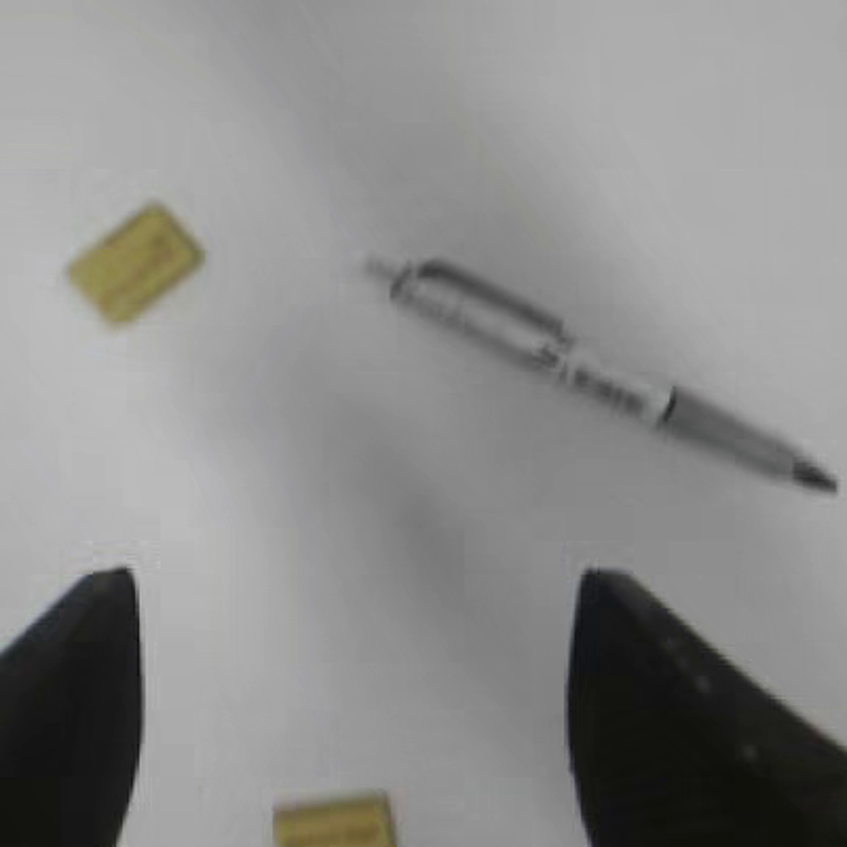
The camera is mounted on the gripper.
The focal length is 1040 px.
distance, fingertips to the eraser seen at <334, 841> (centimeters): 21.5
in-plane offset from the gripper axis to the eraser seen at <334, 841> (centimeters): left: 0.2; down: 16.7
